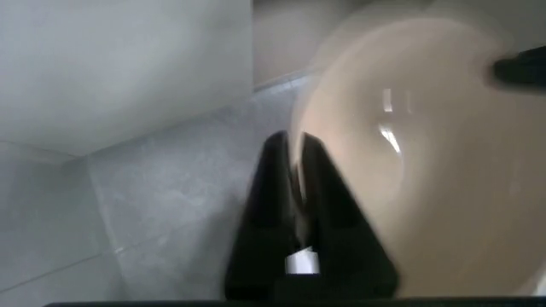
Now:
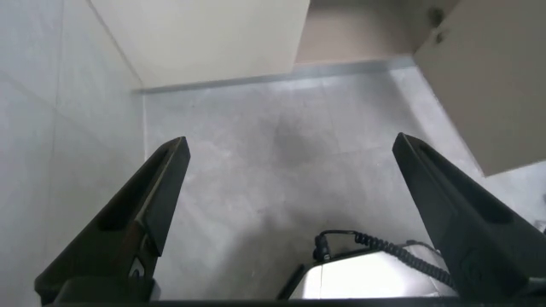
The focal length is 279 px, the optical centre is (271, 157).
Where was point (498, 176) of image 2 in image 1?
hidden
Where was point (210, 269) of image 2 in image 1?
out of view
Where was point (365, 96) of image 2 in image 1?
hidden
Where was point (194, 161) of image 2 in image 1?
[164, 219]
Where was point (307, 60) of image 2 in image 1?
[269, 76]
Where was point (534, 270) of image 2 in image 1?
on the gripper
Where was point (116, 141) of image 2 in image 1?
[55, 251]
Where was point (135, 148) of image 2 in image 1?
[88, 231]
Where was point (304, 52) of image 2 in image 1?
[263, 66]
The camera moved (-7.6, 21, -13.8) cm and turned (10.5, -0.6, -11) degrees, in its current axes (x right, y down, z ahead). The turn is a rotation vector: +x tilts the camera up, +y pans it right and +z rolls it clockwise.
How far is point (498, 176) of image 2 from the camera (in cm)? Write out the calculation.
Same point in image 1: hidden, so can't triangulate
Depth ≈ 85.4 cm
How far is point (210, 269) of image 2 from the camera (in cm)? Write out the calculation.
Same point in image 1: out of view, so can't triangulate
Depth ≈ 70.3 cm
